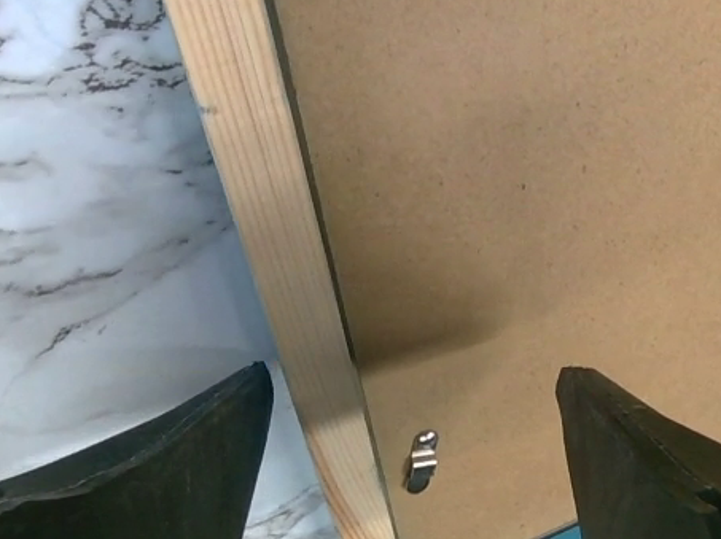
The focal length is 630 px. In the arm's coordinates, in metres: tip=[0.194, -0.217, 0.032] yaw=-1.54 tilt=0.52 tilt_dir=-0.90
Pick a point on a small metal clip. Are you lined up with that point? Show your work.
Small metal clip: at (422, 460)
Spot straight below the gripper: (400, 354)
Offset right in the image ≈ 0.005 m
Offset up in the image ≈ -0.040 m
Image right, in the arm's axes = (cos(yaw), sin(yaw)) = (cos(-1.54), sin(-1.54)) = (0.031, -1.000)
Image up, in the arm's axes = (-sin(yaw), cos(yaw)) = (1.000, 0.031)
Move = offset right × image right + offset up × image up = 0.005 × (0.031, -1.000) + (-0.040) × (1.000, 0.031) = (-0.040, -0.006) m
Target = tip + move = (0.194, -0.217) + (-0.040, -0.006) = (0.154, -0.223) m
Length of the move = √((-0.040)² + (-0.006)²) = 0.040 m
Lined up (within 0.02 m)? 0.040 ≥ 0.02, so no
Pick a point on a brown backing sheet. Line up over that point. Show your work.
Brown backing sheet: at (642, 150)
Spot straight below the gripper: (400, 354)
Offset right in the image ≈ 0.066 m
Offset up in the image ≈ 0.044 m
Image right, in the arm's axes = (cos(yaw), sin(yaw)) = (cos(-1.54), sin(-1.54)) = (0.031, -1.000)
Image up, in the arm's axes = (-sin(yaw), cos(yaw)) = (1.000, 0.031)
Move = offset right × image right + offset up × image up = 0.066 × (0.031, -1.000) + 0.044 × (1.000, 0.031) = (0.046, -0.065) m
Target = tip + move = (0.194, -0.217) + (0.046, -0.065) = (0.240, -0.282) m
Length of the move = √(0.046² + (-0.065)²) = 0.080 m
Lined up to begin with (within 0.02 m)? 0.080 ≥ 0.02, so no
